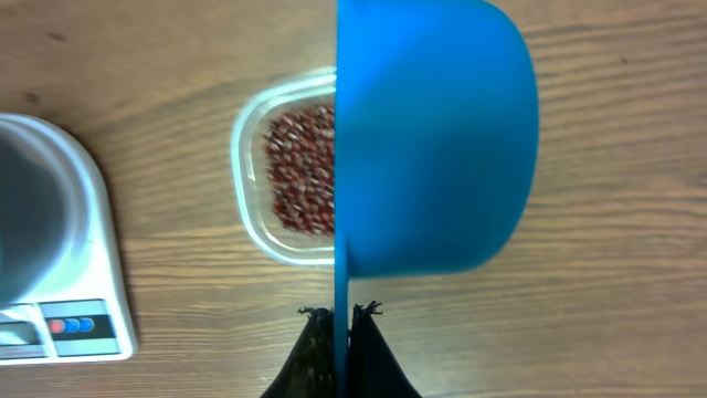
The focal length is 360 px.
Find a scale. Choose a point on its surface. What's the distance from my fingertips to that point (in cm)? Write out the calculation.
Where the fingertips would meet: pixel (349, 329), depth ~ 9.5 cm
Scale: pixel (64, 313), depth ~ 30.8 cm
Ahead = object depth - fingertip depth = 30.8 - 9.5 = 21.3 cm
Right of the fingertips ~ -24.8 cm
Down from the fingertips ~ 6.6 cm
Distance = sqrt(ahead**2 + right**2 + down**2) = sqrt(21.3**2 + (-24.8)**2 + 6.6**2) = 33.4 cm
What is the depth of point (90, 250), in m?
0.295
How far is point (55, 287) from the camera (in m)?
0.304
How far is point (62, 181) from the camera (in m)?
0.273
